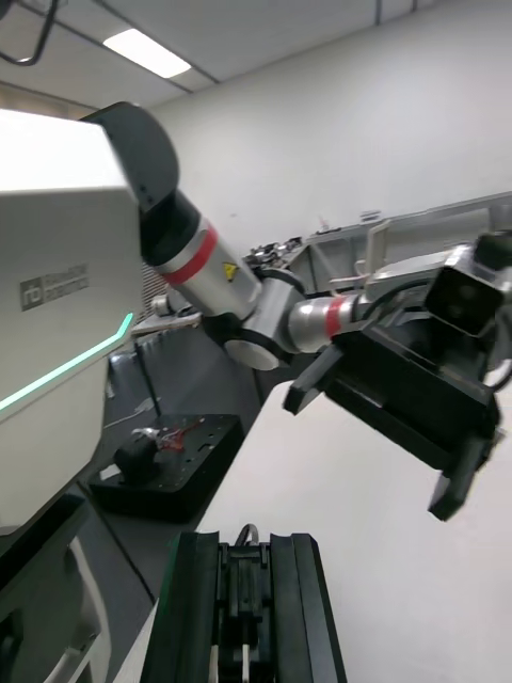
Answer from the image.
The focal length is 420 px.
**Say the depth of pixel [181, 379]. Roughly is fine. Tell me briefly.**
The camera is separated from pixel [181, 379] by 362 cm.

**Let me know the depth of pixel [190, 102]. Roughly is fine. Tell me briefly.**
In camera coordinates, pixel [190, 102] has a depth of 503 cm.

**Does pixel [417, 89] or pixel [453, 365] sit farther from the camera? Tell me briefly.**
Of pixel [417, 89] and pixel [453, 365], the one sitting further away is pixel [417, 89].

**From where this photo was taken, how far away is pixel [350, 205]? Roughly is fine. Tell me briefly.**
Pixel [350, 205] has a depth from the camera of 481 cm.

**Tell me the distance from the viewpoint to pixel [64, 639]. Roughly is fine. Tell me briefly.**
In this image, the depth of pixel [64, 639] is roughly 40 cm.

